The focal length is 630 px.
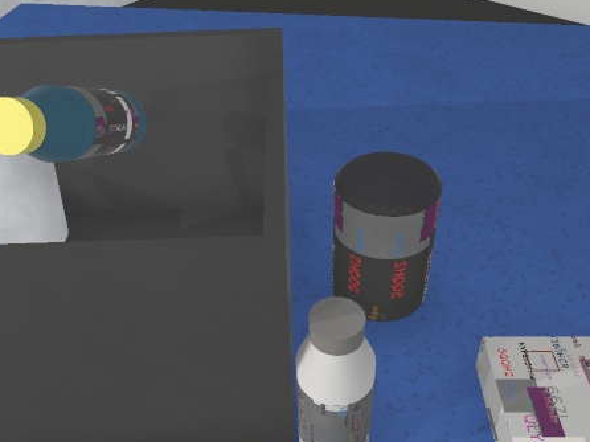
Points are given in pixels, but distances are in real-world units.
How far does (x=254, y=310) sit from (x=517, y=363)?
0.636 ft

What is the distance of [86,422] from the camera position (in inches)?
14.67

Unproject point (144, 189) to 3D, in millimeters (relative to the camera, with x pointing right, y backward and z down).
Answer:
(-137, -572, -28)

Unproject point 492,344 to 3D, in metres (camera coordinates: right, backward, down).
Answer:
(0.131, -0.418, 0.082)

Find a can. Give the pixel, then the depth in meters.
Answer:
(384,233), 0.418 meters

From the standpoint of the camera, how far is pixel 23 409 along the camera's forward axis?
363mm

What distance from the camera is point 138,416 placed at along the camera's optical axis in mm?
369

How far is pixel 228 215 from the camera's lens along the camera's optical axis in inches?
22.81

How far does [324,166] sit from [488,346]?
0.929ft

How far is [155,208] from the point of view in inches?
23.04

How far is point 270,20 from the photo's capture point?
3.109 ft

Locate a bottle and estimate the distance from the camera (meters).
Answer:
(64, 123), 0.352 meters

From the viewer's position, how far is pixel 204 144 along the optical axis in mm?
543

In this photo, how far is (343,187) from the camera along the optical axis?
0.427 m

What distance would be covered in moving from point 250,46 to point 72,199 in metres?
0.224
